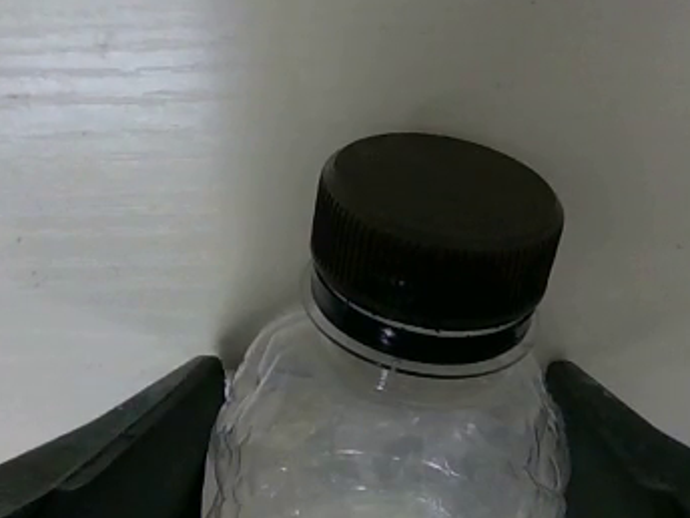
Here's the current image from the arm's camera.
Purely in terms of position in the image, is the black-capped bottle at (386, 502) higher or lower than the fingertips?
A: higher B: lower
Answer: B
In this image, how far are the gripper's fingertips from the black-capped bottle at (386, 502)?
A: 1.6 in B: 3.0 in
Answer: A
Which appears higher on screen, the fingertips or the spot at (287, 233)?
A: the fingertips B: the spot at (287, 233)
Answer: B
